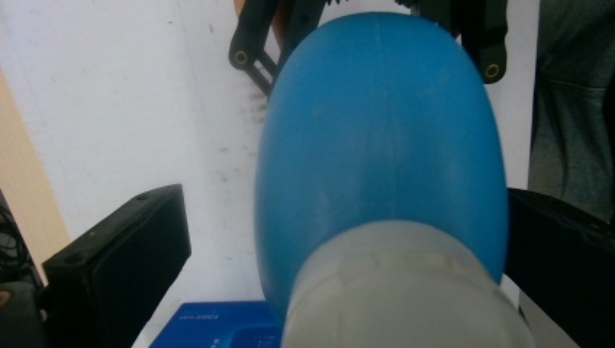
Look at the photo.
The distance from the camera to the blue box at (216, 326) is 335 mm.
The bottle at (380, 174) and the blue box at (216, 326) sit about 328 mm from each other.
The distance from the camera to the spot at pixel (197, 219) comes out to 346 mm.
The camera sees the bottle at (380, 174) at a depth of 74 mm.
